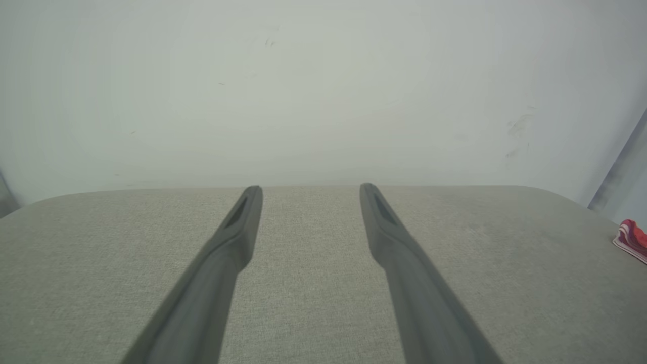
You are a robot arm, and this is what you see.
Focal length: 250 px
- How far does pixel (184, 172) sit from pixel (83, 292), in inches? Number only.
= 17.2
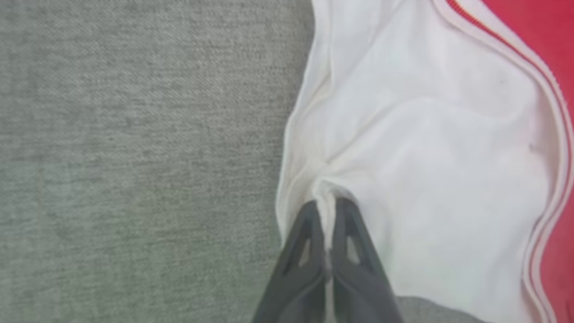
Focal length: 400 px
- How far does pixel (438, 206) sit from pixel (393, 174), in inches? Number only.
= 0.8
